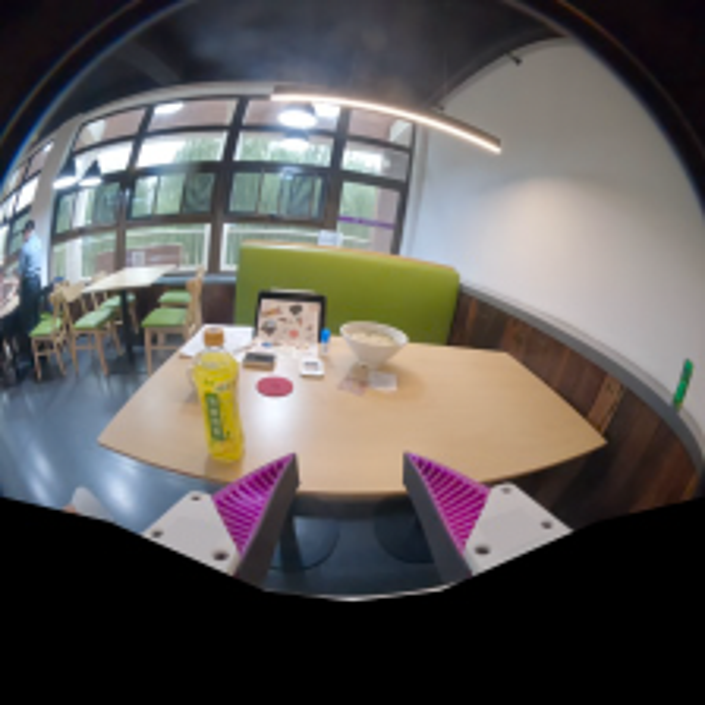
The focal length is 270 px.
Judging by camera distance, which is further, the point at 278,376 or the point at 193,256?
the point at 193,256

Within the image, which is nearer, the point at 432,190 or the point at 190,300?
the point at 190,300

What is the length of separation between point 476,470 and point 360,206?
124.54 inches

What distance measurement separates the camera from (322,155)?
99.78 inches

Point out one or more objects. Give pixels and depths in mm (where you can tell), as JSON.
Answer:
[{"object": "clear bowl", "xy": [372, 347]}, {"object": "wooden table", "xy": [379, 410], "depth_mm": 635}, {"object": "laptop", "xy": [291, 316], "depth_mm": 940}, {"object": "green bench", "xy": [332, 291]}, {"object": "yellow bottle", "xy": [218, 410], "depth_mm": 376}, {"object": "white wall", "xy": [583, 221]}]

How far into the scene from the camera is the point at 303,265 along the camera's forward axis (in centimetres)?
145.4

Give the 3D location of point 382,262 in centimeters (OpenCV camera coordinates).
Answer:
(16.0, -50.3, 151.1)

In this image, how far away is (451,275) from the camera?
1600mm

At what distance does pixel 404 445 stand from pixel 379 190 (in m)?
3.189

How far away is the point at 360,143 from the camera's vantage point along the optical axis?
100.06 inches

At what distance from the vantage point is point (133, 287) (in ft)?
4.751

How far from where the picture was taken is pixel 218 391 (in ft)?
1.197

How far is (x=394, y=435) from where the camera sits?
21.79 inches

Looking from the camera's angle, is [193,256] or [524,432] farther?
[193,256]

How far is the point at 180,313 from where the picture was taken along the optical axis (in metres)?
1.826

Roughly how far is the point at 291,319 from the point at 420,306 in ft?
3.168

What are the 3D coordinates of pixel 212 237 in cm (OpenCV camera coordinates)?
(-161.0, -128.7, 263.1)

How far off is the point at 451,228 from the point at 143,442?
2.391m
